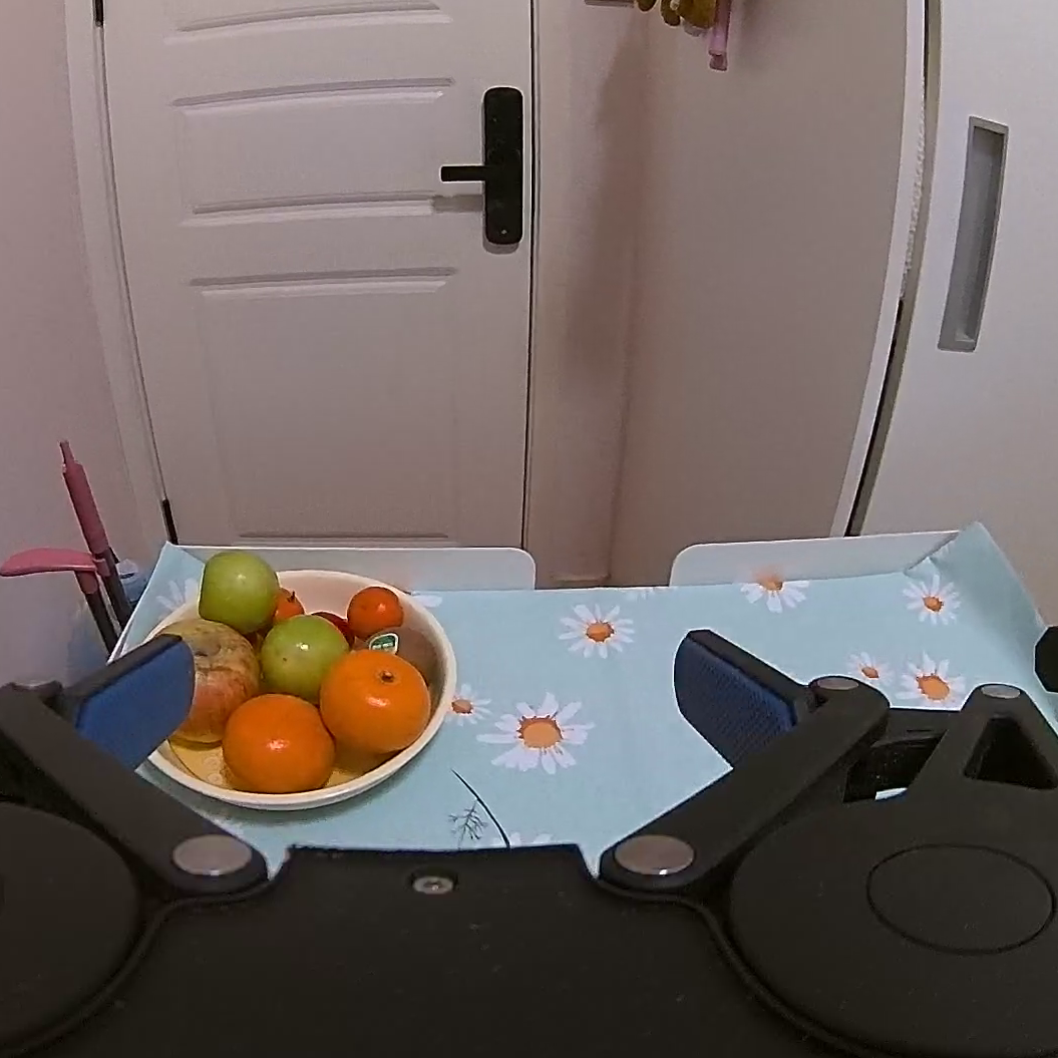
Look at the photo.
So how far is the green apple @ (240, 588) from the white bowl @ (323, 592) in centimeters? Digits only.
8.7
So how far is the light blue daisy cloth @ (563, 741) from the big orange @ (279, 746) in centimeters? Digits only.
16.8
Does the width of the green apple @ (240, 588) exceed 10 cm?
no
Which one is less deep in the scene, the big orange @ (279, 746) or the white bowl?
big orange
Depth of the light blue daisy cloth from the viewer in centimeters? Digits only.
42.1
